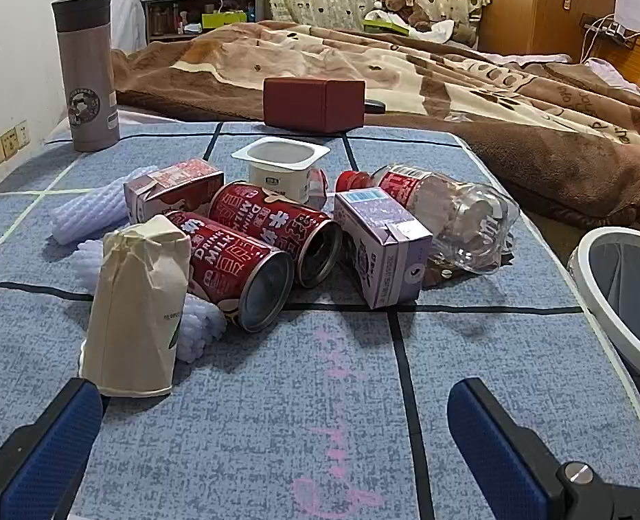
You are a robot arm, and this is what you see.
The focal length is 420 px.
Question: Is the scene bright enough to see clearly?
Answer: Yes, it's well lit

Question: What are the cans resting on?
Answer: The cans are resting on a surface covered in blue cloth with dark lines.

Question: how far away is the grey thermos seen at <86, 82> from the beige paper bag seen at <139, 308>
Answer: About 37.3 cm.

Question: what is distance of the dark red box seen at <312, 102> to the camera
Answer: About 47.9 cm.

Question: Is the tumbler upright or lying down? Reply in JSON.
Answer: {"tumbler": "upright"}

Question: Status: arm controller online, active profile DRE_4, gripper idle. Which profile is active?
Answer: DRE_4

